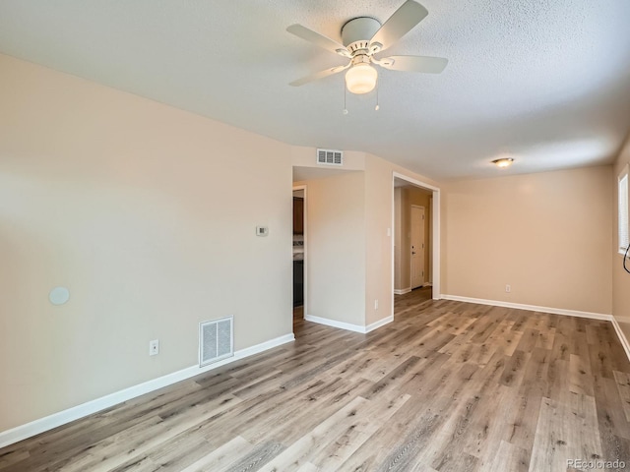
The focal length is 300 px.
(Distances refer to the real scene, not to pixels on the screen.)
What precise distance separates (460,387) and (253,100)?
300cm

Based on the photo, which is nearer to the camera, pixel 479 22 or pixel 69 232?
pixel 479 22

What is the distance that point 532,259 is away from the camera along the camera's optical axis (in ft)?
17.6

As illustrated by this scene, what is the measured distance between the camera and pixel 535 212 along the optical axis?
530 centimetres

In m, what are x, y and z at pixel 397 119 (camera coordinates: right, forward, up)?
(0.78, 2.88, 1.10)

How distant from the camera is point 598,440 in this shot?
194cm

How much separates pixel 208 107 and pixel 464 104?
2.19 metres

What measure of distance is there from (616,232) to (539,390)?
10.7 ft

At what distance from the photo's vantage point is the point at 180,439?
1959 mm

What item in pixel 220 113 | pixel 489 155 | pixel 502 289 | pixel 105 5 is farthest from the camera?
pixel 502 289

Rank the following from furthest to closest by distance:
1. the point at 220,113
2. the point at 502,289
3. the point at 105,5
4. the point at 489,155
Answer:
the point at 502,289, the point at 489,155, the point at 220,113, the point at 105,5

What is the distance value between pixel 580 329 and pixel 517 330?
904 mm

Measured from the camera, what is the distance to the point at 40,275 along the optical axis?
2051 millimetres

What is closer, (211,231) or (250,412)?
(250,412)

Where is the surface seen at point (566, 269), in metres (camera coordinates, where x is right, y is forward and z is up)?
(4.17, 5.05, -0.56)

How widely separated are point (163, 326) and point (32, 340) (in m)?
0.85

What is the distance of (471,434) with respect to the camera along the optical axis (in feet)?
6.59

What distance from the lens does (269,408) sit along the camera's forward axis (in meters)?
2.30

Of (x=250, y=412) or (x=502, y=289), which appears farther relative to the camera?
(x=502, y=289)

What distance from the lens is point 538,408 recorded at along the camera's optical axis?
90.7 inches

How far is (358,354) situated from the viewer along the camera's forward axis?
337 cm

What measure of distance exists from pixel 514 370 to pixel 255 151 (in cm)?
345

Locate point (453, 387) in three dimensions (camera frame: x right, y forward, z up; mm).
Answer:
(1190, 2623, -1308)
